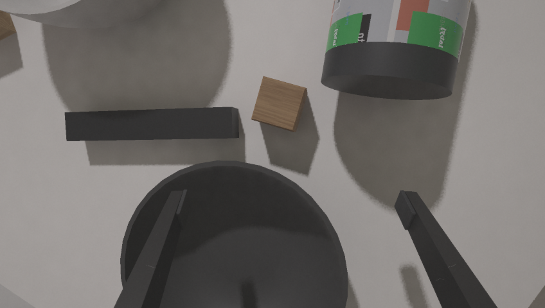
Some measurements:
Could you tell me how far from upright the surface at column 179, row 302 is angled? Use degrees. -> 38
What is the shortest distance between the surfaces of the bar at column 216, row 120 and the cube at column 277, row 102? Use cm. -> 1.5
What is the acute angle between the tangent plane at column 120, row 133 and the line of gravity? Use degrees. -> 90
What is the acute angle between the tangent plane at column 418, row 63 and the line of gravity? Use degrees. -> 79
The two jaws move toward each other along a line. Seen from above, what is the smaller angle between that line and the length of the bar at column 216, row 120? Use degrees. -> 1
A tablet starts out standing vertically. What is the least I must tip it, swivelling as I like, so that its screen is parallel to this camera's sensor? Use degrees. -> 81
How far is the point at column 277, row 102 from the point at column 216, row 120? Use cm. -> 4.5
